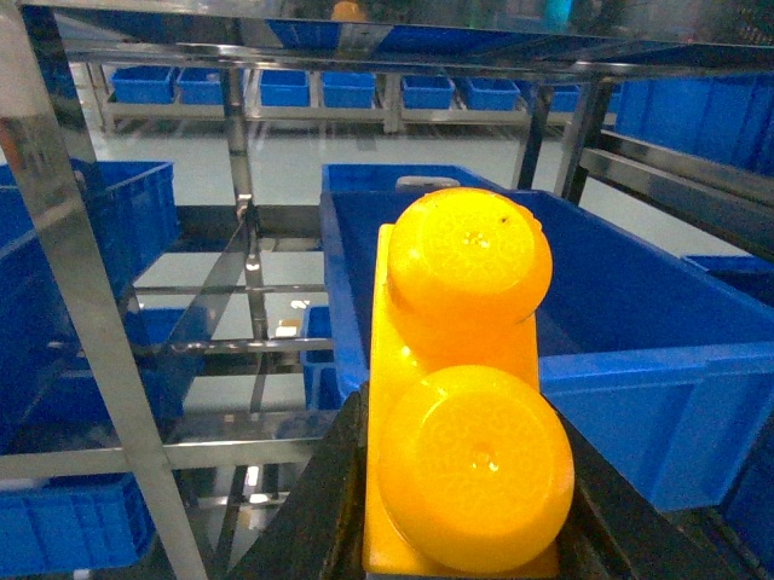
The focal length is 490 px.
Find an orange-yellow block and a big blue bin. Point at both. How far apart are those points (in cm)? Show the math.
Orange-yellow block: pixel (466, 399), depth ≈ 6.5 cm
Big blue bin: pixel (677, 363), depth ≈ 30.8 cm
Gap in the image plane ≈ 17.2 cm
Depth gap = 30.8 - 6.5 = 24.3 cm
Distance = √(gap in the image plane² + depth gap²) = √(17.2² + 24.3²) = 29.8 cm
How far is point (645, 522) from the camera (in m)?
0.063
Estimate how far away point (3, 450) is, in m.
0.438
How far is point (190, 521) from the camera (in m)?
0.534
